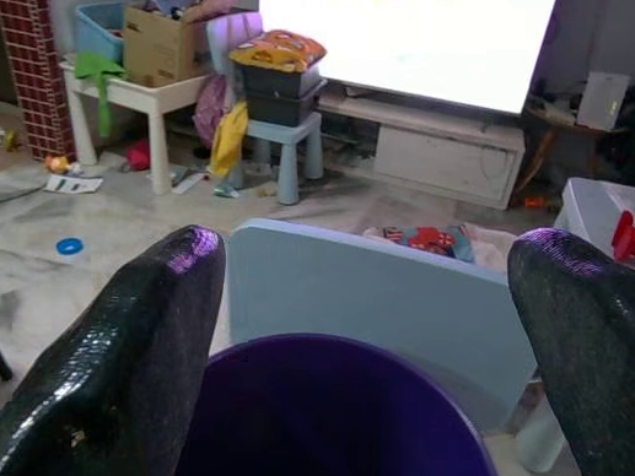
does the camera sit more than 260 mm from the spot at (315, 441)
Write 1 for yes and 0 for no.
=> 1
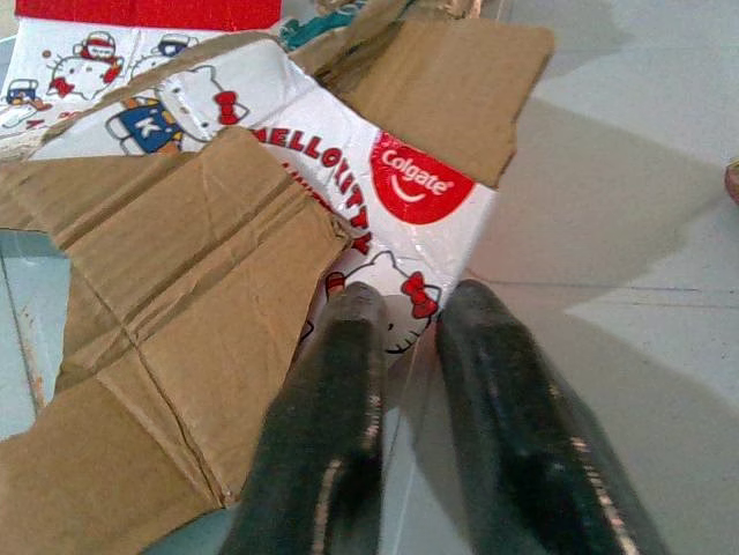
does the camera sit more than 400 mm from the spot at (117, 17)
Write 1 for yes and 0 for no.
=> 0
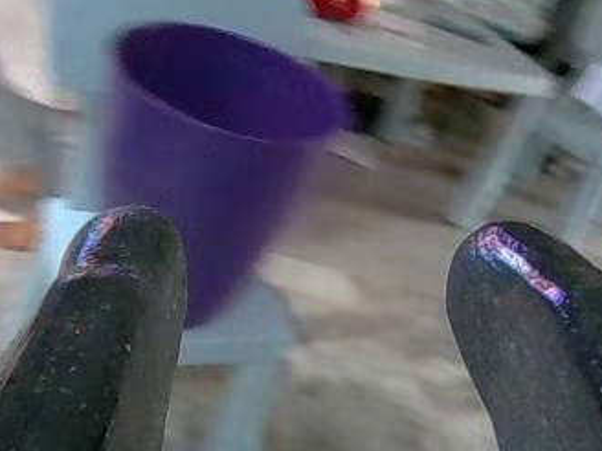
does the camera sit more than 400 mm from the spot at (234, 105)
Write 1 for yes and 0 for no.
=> 1
